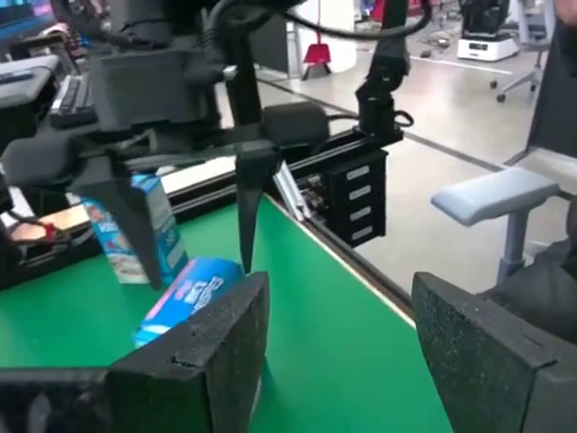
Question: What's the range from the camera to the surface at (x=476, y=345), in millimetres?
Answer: 71 mm.

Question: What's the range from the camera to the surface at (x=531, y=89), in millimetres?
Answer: 3339 mm.

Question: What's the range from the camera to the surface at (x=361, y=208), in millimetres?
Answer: 706 mm.

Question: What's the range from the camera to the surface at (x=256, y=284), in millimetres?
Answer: 96 mm.

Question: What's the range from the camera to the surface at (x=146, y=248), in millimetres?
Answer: 249 mm.

